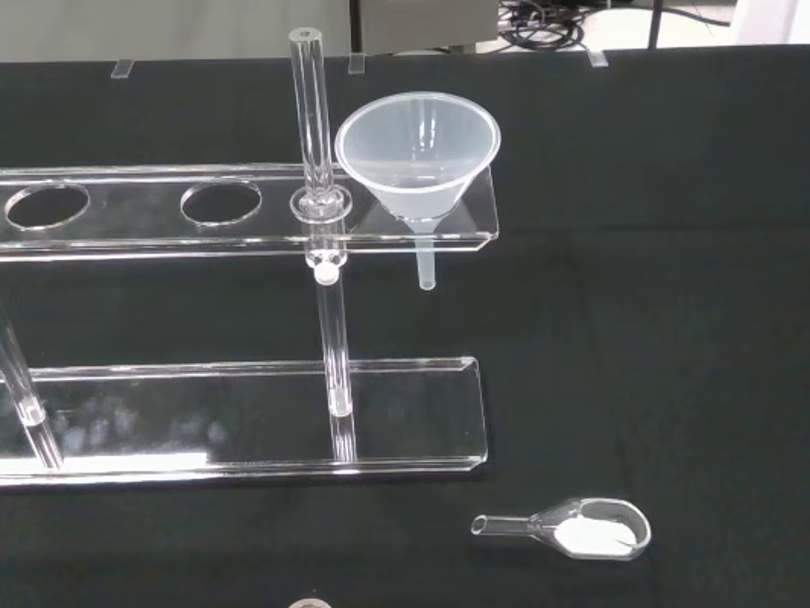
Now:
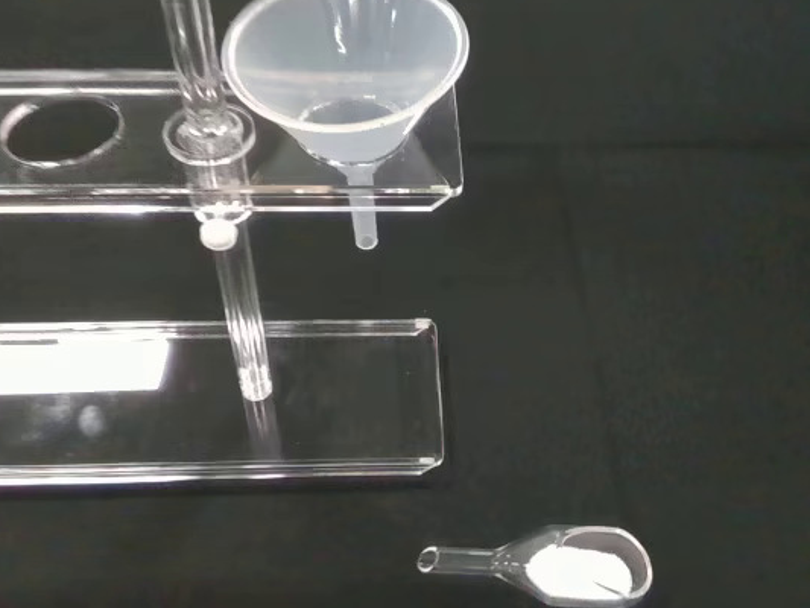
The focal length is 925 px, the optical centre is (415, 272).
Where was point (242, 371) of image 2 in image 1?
[330, 392]
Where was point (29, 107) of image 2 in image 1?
[197, 189]
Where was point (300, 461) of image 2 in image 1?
[377, 459]
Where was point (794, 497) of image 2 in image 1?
[763, 483]
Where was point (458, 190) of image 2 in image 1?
[496, 235]
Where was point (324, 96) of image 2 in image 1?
[400, 177]
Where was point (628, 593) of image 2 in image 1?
[633, 548]
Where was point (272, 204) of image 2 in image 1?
[362, 247]
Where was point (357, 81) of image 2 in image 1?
[422, 165]
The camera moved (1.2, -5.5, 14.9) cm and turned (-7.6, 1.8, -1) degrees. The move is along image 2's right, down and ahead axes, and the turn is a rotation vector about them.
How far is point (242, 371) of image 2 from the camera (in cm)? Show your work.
In image 1: (330, 392)
Lens distortion: small
With the camera's turn undone = (330, 392) rotated by (7.6, -1.8, 1) degrees = (300, 267)
Parallax in y = 267 - 371 = -104 px
Pixels from centre = 267 - 272 = -5 px
Depth = (focal length * move down - pixels from centre * move ahead) / parallax = (925 * (-5.5) - (-5) * 14.9) / (-104) = (-5087.5 - (-74.5)) / (-104) = -5013 / (-104) = 48.2 cm
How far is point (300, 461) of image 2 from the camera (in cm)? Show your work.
In image 1: (377, 459)
Lens distortion: small
With the camera's turn undone = (377, 459) rotated by (7.6, -1.8, 1) degrees = (347, 333)
Parallax in y = 333 - 461 = -128 px
Pixels from centre = 333 - 272 = 61 px
Depth = (focal length * move down - pixels from centre * move ahead) / parallax = (925 * (-5.5) - 61 * 14.9) / (-128) = (-5087.5 - 908.9) / (-128) = -5996.4 / (-128) = 46.8 cm
